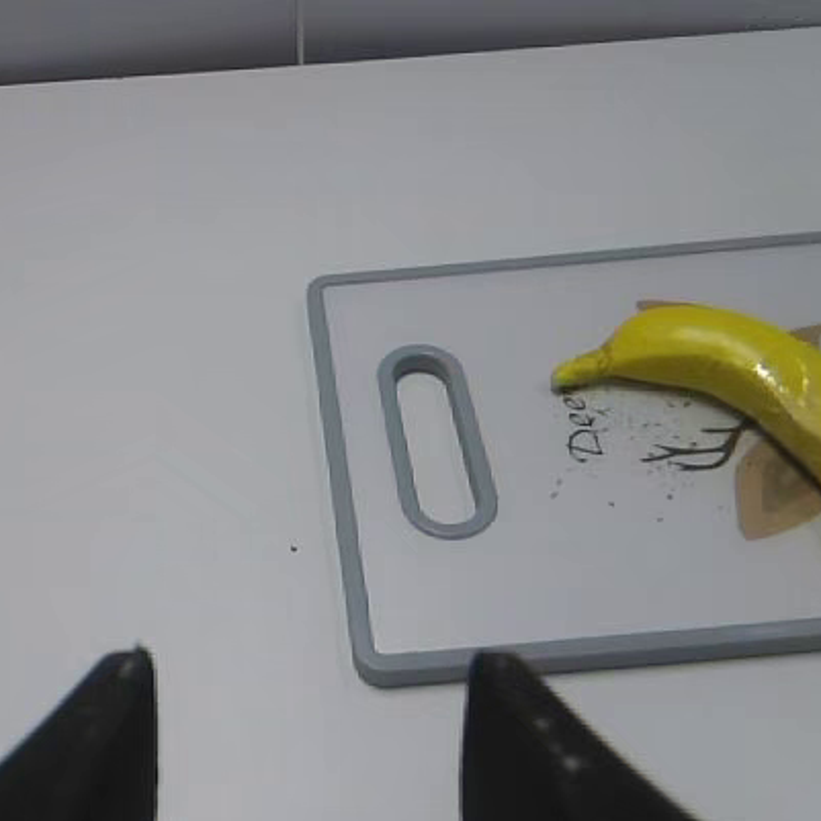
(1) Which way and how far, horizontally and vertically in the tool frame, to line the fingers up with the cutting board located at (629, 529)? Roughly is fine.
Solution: Right: 5 in, down: 4 in
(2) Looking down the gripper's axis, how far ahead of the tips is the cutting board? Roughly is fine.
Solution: 11 in
